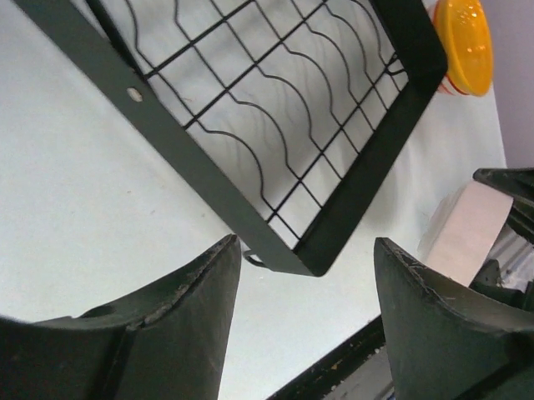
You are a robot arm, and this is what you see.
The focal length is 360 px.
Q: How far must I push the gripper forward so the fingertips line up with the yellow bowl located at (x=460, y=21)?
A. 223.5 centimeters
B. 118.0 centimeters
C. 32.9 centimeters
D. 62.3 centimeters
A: C
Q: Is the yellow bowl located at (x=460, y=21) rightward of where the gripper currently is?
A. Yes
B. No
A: A
